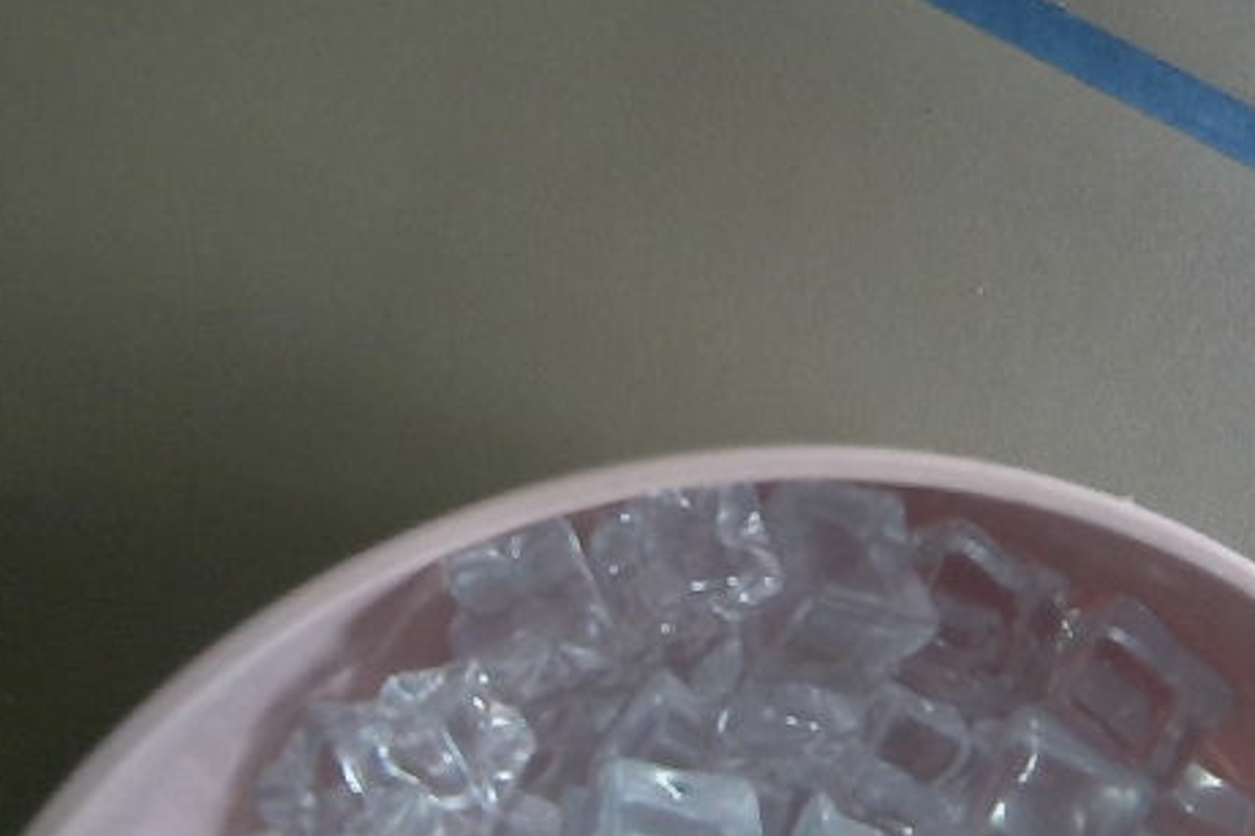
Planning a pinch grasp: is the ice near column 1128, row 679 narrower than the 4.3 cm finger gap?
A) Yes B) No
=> A)
